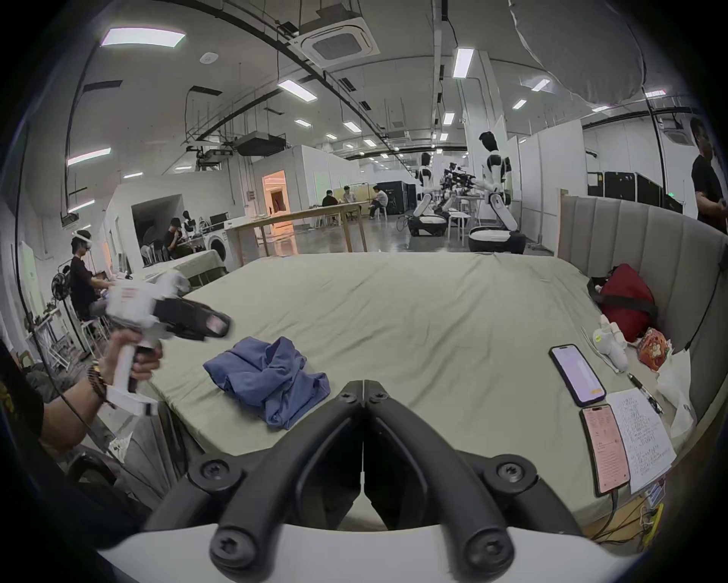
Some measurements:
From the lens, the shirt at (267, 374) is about 0.32 m away.
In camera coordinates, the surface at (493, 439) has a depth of 0.22 m.
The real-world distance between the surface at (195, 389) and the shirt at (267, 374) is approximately 0.22 m.
